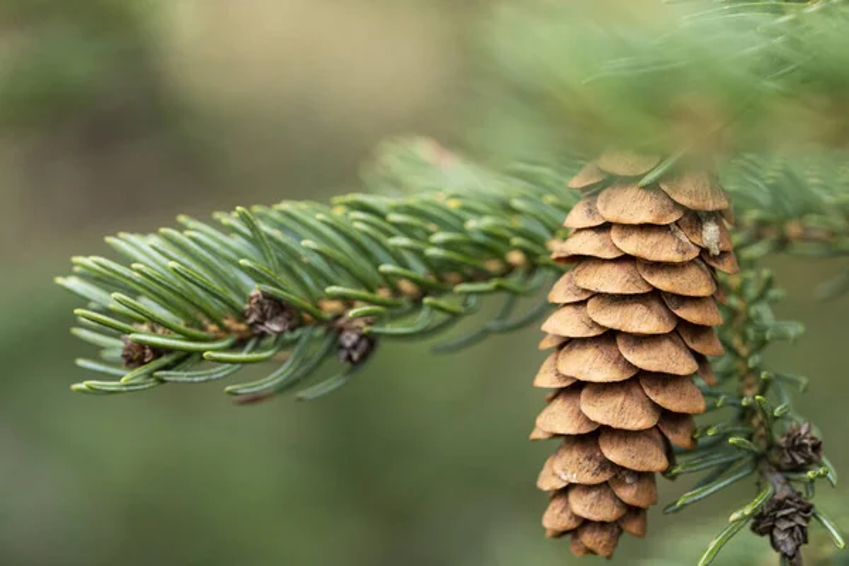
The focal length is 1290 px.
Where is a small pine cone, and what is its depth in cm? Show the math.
Pixel: (627, 343)
Opposite edges: (590, 552), (658, 159)
Size in pixels = sqrt((658 - 590)**2 + (552 - 159)**2) = 399 px
Actual size ~ 4.6 cm
Depth = focal length * actual size / size in pixels = 1290 * 4.6 / 399 = 14.9 cm
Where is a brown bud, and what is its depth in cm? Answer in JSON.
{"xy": [269, 314], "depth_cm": 16.3}
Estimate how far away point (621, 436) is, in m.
0.148
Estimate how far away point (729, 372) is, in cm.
16.4
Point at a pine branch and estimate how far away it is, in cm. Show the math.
Pixel: (307, 285)
Opposite edges: (74, 331), (549, 238)
Size in pixels = sqrt((549 - 74)**2 + (331 - 238)**2) = 484 px
Actual size ~ 6.3 cm
Depth = focal length * actual size / size in pixels = 1290 * 6.3 / 484 = 16.8 cm
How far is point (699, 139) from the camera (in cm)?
13.9
